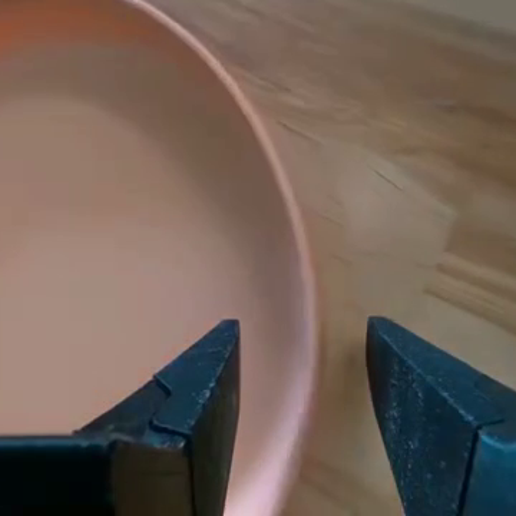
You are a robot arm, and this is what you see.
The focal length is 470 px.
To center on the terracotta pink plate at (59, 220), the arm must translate left.
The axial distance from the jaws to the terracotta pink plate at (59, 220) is 55 millimeters.
